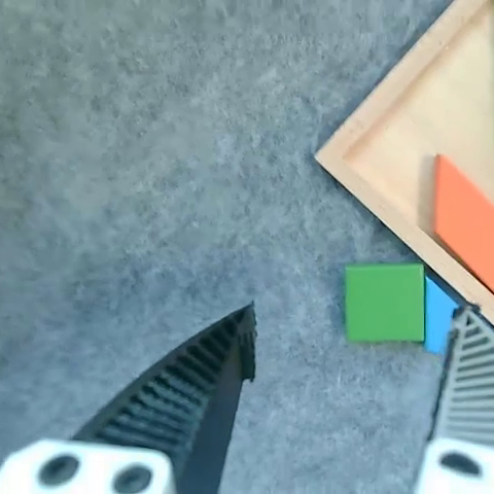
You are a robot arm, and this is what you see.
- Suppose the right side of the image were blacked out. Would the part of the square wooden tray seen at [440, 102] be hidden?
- Yes.
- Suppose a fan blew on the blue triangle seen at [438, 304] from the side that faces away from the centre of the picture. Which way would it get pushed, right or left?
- Left.
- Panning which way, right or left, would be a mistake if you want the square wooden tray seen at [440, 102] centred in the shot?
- Left.
